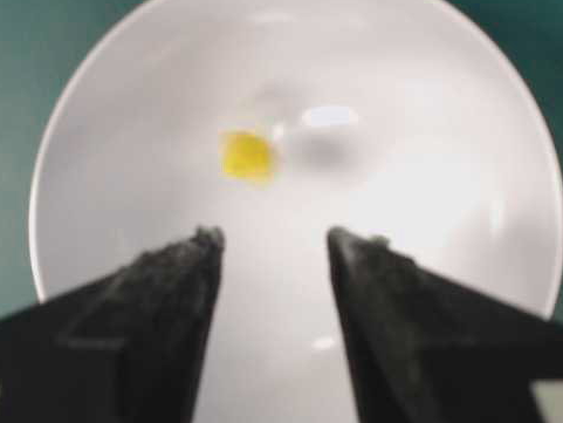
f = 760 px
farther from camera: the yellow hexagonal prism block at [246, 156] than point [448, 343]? Yes.
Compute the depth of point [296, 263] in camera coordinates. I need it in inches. About 11.1 inches.
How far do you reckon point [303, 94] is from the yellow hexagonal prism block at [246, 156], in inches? About 1.2 inches.
